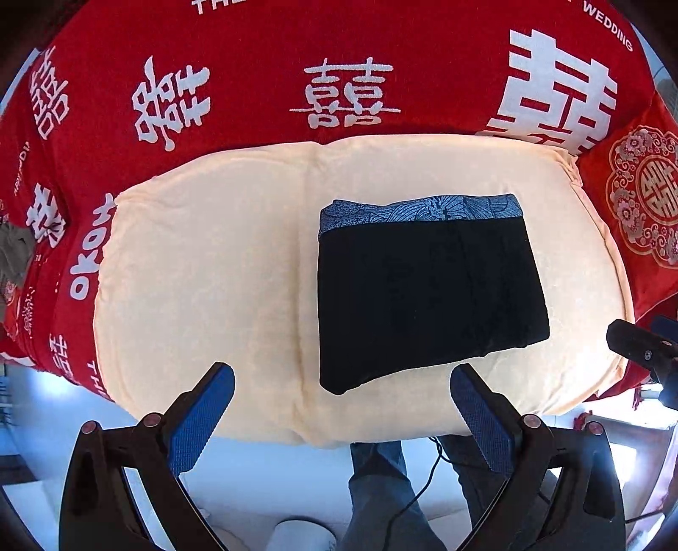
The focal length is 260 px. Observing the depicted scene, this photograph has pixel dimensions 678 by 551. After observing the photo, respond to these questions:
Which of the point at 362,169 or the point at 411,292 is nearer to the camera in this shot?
the point at 411,292

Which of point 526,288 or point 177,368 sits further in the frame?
point 177,368

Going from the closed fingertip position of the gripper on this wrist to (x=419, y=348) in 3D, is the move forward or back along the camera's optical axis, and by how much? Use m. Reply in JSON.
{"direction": "forward", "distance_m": 0.122}

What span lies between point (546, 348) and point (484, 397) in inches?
13.09

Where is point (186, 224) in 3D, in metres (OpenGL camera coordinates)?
(-0.278, 0.115, -0.404)

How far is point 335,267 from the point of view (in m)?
0.28

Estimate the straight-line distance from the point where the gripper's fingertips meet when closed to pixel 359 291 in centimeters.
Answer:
14.7

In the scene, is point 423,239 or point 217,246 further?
point 217,246

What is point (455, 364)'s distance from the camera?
306 millimetres

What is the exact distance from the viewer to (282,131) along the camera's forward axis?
1.387 feet

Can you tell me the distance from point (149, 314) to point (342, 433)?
1.200 ft

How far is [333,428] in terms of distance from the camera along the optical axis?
329mm

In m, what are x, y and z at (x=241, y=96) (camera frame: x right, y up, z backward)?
(-0.171, 0.331, -0.340)

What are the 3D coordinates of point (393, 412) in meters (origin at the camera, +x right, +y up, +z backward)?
(0.069, -0.162, -0.312)

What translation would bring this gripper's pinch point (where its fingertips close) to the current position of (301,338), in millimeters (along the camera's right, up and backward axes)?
(-54, -33, -224)

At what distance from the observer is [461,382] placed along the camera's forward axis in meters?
0.10

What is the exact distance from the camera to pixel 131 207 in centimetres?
43.3

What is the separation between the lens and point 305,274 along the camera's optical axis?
37.9cm

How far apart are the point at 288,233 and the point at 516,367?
395 mm

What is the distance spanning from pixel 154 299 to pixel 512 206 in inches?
21.78

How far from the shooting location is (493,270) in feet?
0.86

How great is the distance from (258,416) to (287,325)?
5.52 inches

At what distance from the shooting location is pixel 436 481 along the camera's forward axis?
0.76 m

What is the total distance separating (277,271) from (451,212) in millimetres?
251

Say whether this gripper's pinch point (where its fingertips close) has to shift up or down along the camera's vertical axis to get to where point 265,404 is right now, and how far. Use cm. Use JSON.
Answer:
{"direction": "down", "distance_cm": 12.7}
